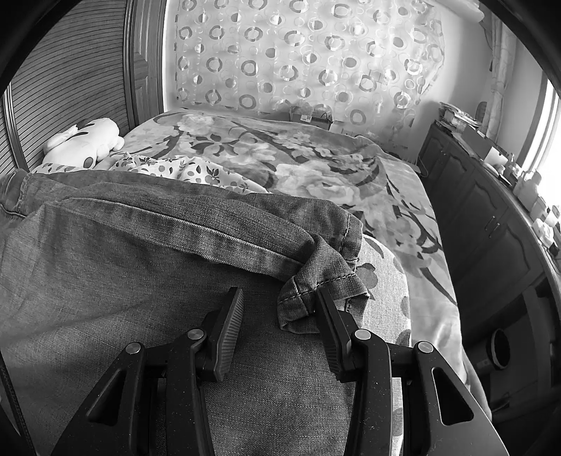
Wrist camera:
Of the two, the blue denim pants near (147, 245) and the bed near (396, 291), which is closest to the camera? The blue denim pants
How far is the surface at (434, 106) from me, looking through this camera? 45.1 in
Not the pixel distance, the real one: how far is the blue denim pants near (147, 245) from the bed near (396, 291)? 6.6 in
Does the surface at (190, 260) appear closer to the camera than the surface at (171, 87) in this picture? Yes
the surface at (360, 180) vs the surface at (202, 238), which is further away The surface at (360, 180)
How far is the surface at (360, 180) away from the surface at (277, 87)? 47.0 in
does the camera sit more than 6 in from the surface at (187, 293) No
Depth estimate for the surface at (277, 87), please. 54.5 in
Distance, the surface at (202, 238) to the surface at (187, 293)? 1.3 in
